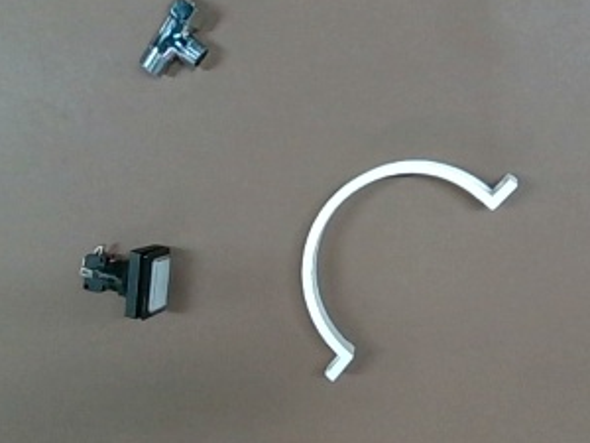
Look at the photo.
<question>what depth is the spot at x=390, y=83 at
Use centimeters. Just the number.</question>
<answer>54.1</answer>
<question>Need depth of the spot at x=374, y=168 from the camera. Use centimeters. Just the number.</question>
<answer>55.1</answer>
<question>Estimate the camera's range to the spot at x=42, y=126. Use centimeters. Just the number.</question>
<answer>58.5</answer>
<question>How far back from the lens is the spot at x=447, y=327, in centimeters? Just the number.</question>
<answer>55.9</answer>
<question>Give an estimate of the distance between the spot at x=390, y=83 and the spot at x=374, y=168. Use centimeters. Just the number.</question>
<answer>6.2</answer>
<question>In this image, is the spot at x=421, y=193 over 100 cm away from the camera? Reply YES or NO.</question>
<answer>NO</answer>
